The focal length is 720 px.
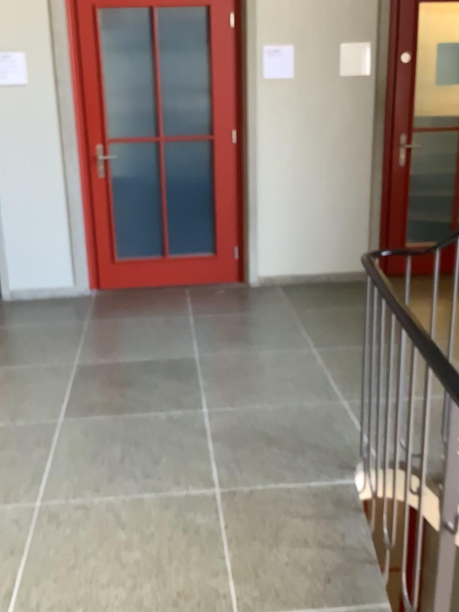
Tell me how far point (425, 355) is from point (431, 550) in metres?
0.48

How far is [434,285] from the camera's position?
326 centimetres

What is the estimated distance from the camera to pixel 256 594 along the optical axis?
2.28 m

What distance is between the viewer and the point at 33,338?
4405mm

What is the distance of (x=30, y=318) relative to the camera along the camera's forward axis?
15.6 feet

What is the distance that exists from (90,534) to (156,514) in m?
0.25

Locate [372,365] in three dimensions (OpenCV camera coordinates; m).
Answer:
(0.47, 0.19, 2.37)

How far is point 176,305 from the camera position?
4.97 meters

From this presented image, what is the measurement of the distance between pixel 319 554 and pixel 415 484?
0.56 m

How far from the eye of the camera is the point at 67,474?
294 centimetres

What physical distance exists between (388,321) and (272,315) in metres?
2.41

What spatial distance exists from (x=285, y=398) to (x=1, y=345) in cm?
181

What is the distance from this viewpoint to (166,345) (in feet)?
14.0

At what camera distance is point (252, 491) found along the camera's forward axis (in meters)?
2.81

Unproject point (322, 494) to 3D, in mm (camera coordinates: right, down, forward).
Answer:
(356, 723, 2792)

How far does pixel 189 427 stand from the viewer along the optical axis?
331 centimetres

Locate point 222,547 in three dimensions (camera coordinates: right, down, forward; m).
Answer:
(-0.02, 0.83, 2.50)
